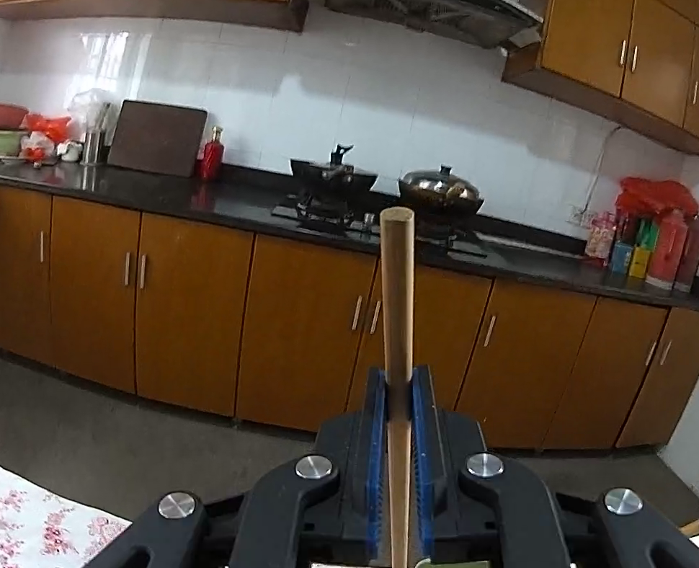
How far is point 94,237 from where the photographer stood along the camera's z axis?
4.216 feet

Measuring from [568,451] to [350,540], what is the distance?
78.12 inches

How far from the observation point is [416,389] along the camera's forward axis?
109 mm

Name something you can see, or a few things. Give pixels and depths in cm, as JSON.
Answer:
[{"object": "black kitchen counter", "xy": [257, 215], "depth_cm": 135.9}, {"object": "white-tiled wall", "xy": [329, 89], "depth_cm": 171.3}]

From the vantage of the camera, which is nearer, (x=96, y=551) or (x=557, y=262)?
(x=96, y=551)

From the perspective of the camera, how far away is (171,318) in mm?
1373

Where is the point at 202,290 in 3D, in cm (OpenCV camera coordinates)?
(-46.2, 2.1, 134.6)

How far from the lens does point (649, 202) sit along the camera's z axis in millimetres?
1644

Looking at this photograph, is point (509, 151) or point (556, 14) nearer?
point (556, 14)

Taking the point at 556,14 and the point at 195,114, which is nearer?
the point at 556,14

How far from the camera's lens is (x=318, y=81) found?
170.4 cm

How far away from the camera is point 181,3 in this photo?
54.29 inches

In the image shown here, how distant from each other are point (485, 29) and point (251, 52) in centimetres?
95.9

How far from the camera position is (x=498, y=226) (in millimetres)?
1878

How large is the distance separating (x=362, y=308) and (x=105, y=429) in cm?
98.6

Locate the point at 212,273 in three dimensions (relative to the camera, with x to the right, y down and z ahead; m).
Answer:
(-0.426, -0.030, 1.332)

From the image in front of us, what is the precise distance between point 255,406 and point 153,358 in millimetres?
392

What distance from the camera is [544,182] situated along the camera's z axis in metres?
1.834
